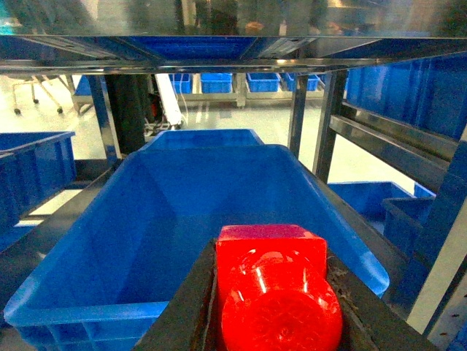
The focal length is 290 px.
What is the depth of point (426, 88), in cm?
62.6
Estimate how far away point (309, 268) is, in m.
0.072
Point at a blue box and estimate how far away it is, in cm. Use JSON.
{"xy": [135, 243], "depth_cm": 54.1}
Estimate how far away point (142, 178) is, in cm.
60.5
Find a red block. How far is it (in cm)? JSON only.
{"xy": [279, 303], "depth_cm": 6.6}
